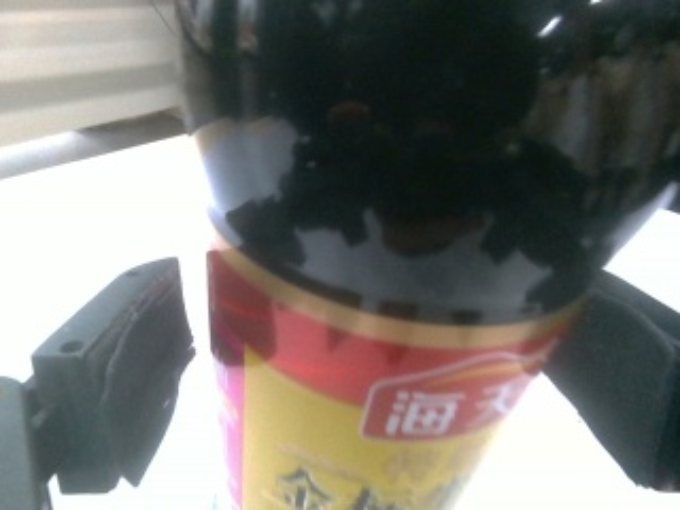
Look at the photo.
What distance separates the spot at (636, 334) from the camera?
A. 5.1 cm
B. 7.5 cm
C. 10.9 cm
B
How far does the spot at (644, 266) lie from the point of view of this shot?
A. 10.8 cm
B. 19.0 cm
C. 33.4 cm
C
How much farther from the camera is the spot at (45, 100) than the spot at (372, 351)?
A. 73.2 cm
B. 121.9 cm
B
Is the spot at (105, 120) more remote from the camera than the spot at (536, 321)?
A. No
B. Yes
B
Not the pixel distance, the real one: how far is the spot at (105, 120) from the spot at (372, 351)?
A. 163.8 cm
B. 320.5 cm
A
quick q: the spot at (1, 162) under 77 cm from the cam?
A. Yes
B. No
B
